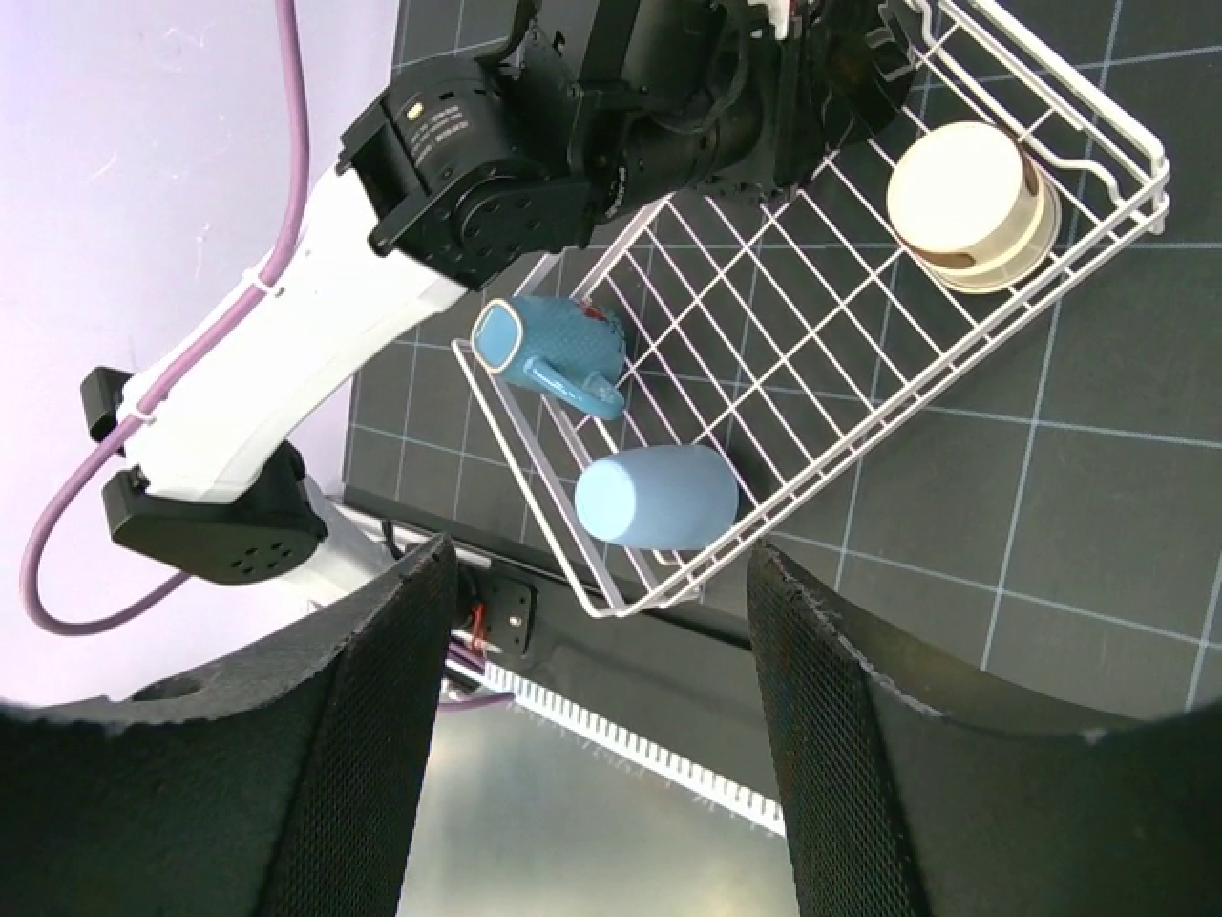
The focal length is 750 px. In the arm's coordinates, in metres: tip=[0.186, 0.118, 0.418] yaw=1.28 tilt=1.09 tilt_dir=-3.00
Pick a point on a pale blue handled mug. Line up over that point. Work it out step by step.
Pale blue handled mug: pixel (554, 344)
Spot straight below the gripper: (1013, 520)
Offset right in the image: about -0.279 m
Offset up in the image: about 0.125 m
Image right, in the arm's axes = (cos(yaw), sin(yaw)) = (cos(1.28), sin(1.28)) = (0.287, 0.958)
Image up, in the arm's axes = (-sin(yaw), cos(yaw)) = (-0.958, 0.287)
Move = offset right * image right + offset up * image up = -0.279 * (0.287, 0.958) + 0.125 * (-0.958, 0.287) = (-0.200, -0.231) m
New position = tip + move = (0.186, 0.118) + (-0.200, -0.231) = (-0.014, -0.113) m
Length of the move = sqrt((-0.200)^2 + (-0.231)^2) = 0.306 m
Lined up before the move (within 0.02 m)? 0.306 >= 0.02, so no
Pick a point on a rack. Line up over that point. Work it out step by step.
Rack: pixel (829, 335)
Spot straight below the gripper: (1013, 520)
Offset right in the image: about -0.118 m
Offset up in the image: about 0.132 m
Image right, in the arm's axes = (cos(yaw), sin(yaw)) = (cos(1.28), sin(1.28)) = (0.287, 0.958)
Image up, in the arm's axes = (-sin(yaw), cos(yaw)) = (-0.958, 0.287)
Move = offset right * image right + offset up * image up = -0.118 * (0.287, 0.958) + 0.132 * (-0.958, 0.287) = (-0.160, -0.075) m
New position = tip + move = (0.186, 0.118) + (-0.160, -0.075) = (0.026, 0.043) m
Length of the move = sqrt((-0.160)^2 + (-0.075)^2) = 0.177 m
Lined up before the move (within 0.02 m)? 0.177 >= 0.02, so no
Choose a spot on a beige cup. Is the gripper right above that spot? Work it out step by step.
Beige cup: pixel (974, 209)
Spot straight below the gripper: (1013, 520)
Offset right in the image: about 0.011 m (measured in the arm's xy plane; from this camera angle, the point appears left of the landing spot)
Offset up in the image: about 0.154 m
Image right, in the arm's axes = (cos(yaw), sin(yaw)) = (cos(1.28), sin(1.28)) = (0.287, 0.958)
Image up, in the arm's axes = (-sin(yaw), cos(yaw)) = (-0.958, 0.287)
Move = offset right * image right + offset up * image up = 0.011 * (0.287, 0.958) + 0.154 * (-0.958, 0.287) = (-0.144, 0.055) m
New position = tip + move = (0.186, 0.118) + (-0.144, 0.055) = (0.042, 0.173) m
Length of the move = sqrt((-0.144)^2 + 0.055^2) = 0.154 m
Lined up (within 0.02 m)? 0.154 >= 0.02, so no
